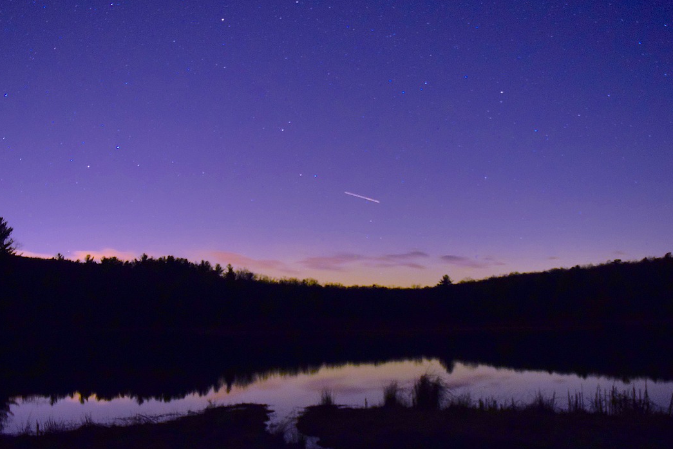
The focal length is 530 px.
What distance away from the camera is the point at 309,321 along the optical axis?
7796cm

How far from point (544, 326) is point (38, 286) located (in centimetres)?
6500

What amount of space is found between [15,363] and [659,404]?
35.6 m

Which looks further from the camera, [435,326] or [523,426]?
[435,326]

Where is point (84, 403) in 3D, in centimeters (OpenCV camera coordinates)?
(-1001, 712, 2142)

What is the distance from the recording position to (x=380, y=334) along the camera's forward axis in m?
66.1

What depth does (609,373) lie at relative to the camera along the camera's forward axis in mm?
28154

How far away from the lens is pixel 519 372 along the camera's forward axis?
1206 inches

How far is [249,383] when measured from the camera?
27208mm

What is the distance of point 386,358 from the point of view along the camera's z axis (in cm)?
4064

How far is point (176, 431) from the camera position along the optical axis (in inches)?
523

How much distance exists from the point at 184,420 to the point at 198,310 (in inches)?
2402

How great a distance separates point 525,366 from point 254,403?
2041 cm

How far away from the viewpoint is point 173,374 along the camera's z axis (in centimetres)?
3100

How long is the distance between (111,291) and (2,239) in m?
14.8

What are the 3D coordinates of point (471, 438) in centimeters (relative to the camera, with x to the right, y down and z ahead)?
(287, 454, 1134)

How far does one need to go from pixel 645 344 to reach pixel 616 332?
15.4 metres

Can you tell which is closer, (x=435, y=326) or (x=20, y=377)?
(x=20, y=377)

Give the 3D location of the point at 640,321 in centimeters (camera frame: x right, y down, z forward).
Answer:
(3984, 1265, 6917)

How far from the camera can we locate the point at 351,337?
202 ft

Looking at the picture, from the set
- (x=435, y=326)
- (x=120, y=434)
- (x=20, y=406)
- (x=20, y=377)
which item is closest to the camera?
(x=120, y=434)

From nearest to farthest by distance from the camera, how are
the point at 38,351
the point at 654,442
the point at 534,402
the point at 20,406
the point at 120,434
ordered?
the point at 654,442
the point at 120,434
the point at 534,402
the point at 20,406
the point at 38,351

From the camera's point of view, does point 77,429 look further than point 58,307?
No
